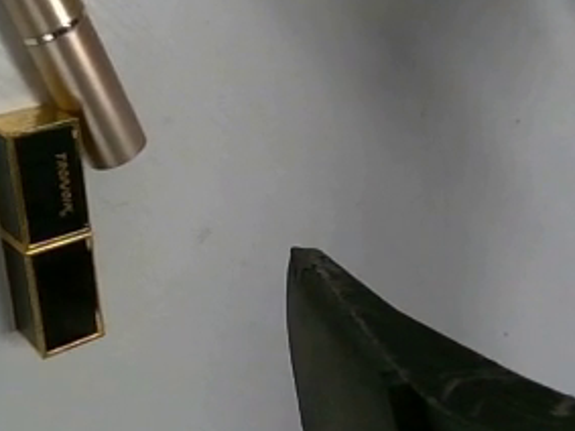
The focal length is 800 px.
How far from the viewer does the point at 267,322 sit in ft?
1.097

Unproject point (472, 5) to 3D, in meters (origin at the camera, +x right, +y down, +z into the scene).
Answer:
(0.080, -0.093, 0.364)

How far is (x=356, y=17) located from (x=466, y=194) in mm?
119

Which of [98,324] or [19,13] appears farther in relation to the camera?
[98,324]

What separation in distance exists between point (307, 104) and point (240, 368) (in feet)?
0.363

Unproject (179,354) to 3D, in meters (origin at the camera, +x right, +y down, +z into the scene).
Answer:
(-0.042, 0.053, 0.307)

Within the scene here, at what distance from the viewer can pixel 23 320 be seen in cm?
24.8

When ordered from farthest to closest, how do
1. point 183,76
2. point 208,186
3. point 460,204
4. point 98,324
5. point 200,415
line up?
point 460,204 > point 200,415 > point 208,186 > point 183,76 > point 98,324

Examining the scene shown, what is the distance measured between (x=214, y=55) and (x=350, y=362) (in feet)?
0.635

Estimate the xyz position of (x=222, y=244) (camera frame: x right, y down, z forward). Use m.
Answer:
(-0.025, 0.011, 0.306)

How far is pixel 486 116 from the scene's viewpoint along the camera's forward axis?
0.393m

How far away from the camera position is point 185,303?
0.302 m

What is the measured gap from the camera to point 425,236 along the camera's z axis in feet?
1.273

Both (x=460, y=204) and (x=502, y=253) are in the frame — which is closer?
(x=460, y=204)

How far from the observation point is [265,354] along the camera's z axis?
339 millimetres

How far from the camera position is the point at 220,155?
0.294 metres

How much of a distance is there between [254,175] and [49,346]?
106mm

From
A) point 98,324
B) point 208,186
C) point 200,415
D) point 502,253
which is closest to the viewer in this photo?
point 98,324

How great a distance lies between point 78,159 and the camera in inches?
9.09

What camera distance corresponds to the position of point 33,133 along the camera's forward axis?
22.0cm

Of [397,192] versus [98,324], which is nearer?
[98,324]

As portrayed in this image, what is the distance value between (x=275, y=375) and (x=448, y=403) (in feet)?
0.887

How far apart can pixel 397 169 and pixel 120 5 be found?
0.157m
